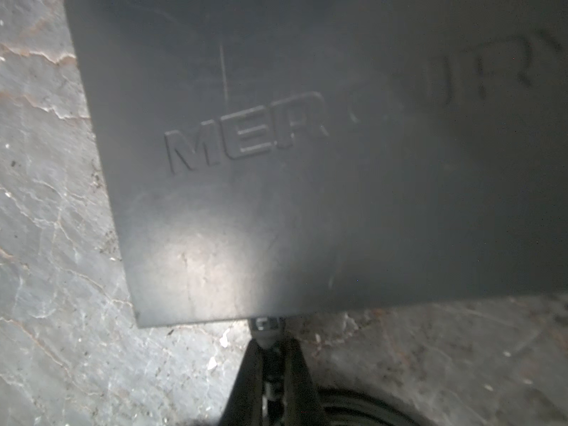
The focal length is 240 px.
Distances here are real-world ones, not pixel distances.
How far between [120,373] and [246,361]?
0.082 metres

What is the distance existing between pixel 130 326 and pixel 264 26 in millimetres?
128

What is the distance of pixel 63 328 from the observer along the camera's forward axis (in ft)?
0.387

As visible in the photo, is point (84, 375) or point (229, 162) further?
point (84, 375)

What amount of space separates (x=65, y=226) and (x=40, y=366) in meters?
0.078

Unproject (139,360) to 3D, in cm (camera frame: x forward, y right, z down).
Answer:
(11.2, -6.9, 6.6)

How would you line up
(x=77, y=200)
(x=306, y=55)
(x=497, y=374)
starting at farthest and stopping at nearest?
(x=77, y=200), (x=497, y=374), (x=306, y=55)

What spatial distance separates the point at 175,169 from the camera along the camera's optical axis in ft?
0.244

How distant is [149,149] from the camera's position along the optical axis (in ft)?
0.247

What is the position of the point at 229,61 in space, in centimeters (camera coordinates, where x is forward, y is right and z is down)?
(6.8, -1.6, -4.1)

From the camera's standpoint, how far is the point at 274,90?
0.067 meters

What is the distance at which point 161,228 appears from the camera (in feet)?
0.251

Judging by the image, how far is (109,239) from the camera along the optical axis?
0.353 ft

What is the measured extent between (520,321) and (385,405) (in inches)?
2.14

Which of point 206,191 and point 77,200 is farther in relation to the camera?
point 77,200

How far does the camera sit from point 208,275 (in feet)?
0.241

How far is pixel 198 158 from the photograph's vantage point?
73 millimetres
